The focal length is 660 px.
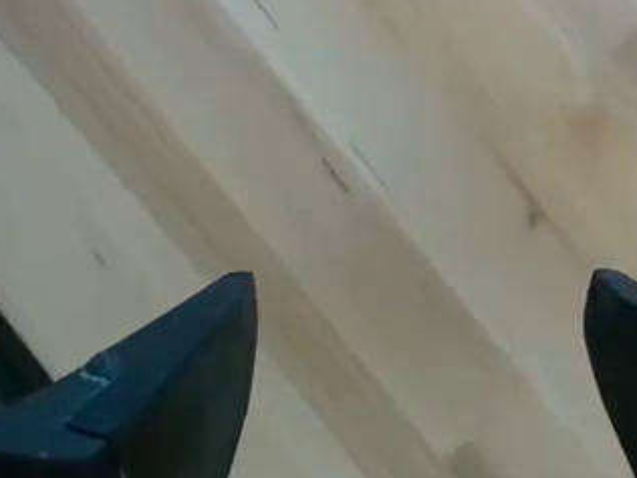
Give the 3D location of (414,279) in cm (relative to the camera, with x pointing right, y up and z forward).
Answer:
(3.7, -1.5, 25.0)

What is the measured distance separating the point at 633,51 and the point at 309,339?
0.167 m

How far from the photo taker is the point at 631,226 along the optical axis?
241mm

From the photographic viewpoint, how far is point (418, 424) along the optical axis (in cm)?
25.2

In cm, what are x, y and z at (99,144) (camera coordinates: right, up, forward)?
(-8.5, 3.7, 26.1)

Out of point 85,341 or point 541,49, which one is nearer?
point 541,49

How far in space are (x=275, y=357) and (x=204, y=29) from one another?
0.427ft

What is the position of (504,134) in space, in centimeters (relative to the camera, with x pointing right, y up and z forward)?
(7.2, 4.0, 24.5)

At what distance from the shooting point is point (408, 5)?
0.812ft

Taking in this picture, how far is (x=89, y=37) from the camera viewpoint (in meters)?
0.260

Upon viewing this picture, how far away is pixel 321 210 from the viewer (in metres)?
0.253

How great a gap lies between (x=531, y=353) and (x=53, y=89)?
0.694 feet

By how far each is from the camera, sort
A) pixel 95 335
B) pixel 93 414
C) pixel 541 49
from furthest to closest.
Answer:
1. pixel 95 335
2. pixel 541 49
3. pixel 93 414

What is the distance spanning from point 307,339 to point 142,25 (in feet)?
0.454

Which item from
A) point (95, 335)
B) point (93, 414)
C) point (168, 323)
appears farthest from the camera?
point (95, 335)

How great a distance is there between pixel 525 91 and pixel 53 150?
185 millimetres

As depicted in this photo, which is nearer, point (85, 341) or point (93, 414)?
point (93, 414)

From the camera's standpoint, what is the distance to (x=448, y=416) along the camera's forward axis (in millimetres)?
250

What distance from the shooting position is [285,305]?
255 mm

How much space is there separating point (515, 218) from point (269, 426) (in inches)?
4.84

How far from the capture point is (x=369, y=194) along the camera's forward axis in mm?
251

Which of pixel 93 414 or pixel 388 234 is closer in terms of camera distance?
pixel 93 414

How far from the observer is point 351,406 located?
0.254 m
